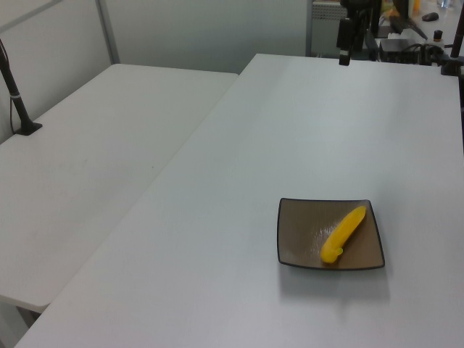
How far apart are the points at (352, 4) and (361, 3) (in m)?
0.017
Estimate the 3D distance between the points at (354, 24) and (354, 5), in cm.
3.8
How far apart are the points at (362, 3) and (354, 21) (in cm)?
3.6
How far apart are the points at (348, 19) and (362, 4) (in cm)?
4.2
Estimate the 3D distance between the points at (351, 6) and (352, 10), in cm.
0.7
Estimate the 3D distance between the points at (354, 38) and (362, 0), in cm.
7.7
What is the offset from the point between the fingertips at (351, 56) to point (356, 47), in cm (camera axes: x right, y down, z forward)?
1.9, -2.9, 2.7
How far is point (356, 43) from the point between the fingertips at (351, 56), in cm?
4.6
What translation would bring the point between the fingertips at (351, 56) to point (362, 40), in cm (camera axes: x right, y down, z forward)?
2.8, -4.1, 1.1
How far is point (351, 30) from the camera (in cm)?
89.5
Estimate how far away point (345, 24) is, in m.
0.893
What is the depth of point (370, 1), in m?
0.888
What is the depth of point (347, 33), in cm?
89.8
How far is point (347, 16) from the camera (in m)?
0.911
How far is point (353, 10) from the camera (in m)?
0.900
